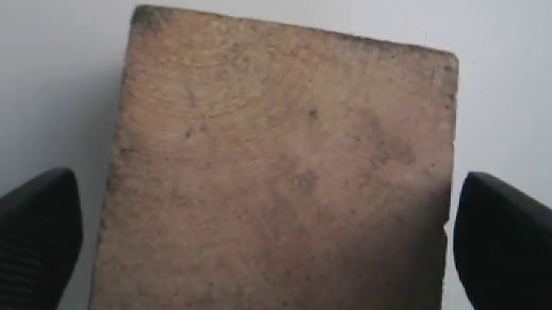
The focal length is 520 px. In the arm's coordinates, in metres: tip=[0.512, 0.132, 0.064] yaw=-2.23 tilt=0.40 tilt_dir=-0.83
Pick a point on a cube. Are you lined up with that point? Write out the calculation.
Cube: at (279, 190)
Spot straight below the gripper: (269, 235)
Offset right in the image ≈ 0.000 m
Offset up in the image ≈ 0.013 m
Image right, in the arm's axes = (cos(yaw), sin(yaw)) = (cos(-2.23), sin(-2.23)) = (-0.612, -0.790)
Image up, in the arm's axes = (-sin(yaw), cos(yaw)) = (0.790, -0.612)
Move = offset right · image right + offset up · image up = 0.000 · (-0.612, -0.790) + 0.013 · (0.790, -0.612) = (0.010, -0.008) m
Target = tip + move = (0.512, 0.132) + (0.010, -0.008) = (0.522, 0.124) m
Length of the move = √(0.010² + (-0.008)²) = 0.013 m
Lined up (within 0.02 m)? 0.013 < 0.02, so yes
